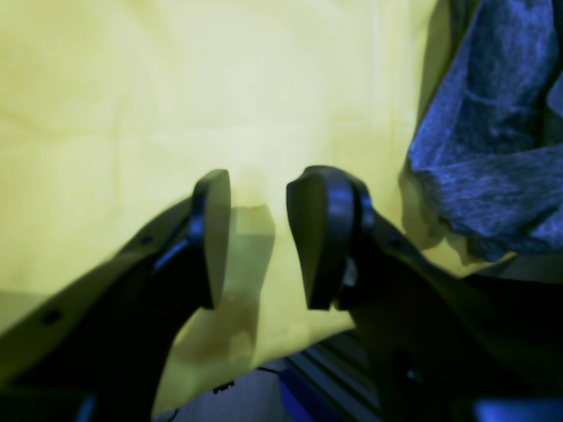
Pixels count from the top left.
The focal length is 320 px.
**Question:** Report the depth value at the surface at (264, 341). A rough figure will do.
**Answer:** About 143 mm.

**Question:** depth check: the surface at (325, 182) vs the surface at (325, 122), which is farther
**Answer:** The surface at (325, 122) is the farther one.

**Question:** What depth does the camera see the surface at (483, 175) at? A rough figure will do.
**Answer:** Roughly 154 mm from the viewpoint.

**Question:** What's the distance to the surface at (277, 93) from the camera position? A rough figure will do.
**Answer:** About 139 mm from the camera.

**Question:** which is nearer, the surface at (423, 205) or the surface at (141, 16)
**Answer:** Closer: the surface at (141, 16)

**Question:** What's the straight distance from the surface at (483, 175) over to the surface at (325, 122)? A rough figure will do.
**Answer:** Straight line: 79 mm.

